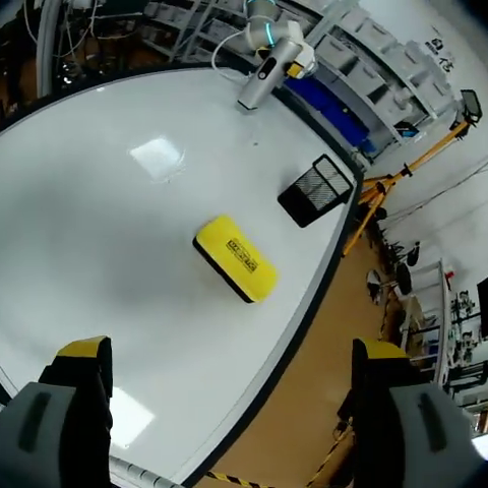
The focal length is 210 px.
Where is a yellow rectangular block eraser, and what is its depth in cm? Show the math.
Position in the image: (221, 241)
Edges: (206, 225), (268, 295)
Span in pixels = √((268 − 206)² + (295 − 225)²) = 94 px
True span ≈ 10.9 cm
Distance = focal length × true span ÷ span in pixels = 210 × 10.9 ÷ 94 = 24.4 cm
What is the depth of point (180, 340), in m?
0.21
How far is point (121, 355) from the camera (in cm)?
17.7
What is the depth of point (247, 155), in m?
0.37
